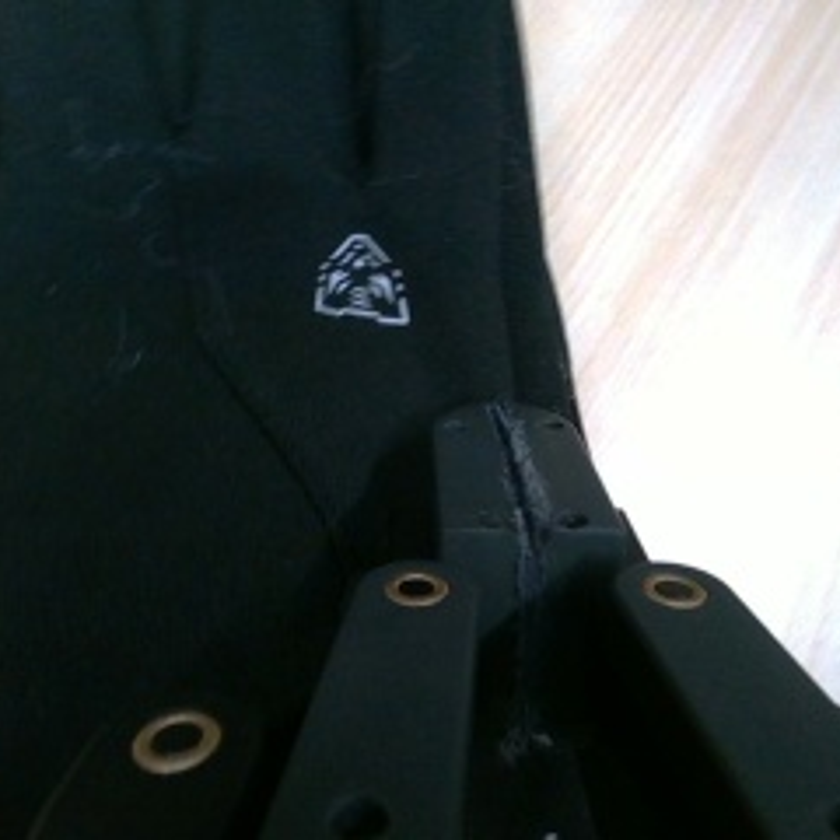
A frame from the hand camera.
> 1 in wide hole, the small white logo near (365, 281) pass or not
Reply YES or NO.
YES.
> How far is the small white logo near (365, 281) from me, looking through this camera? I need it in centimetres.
11.6 cm.
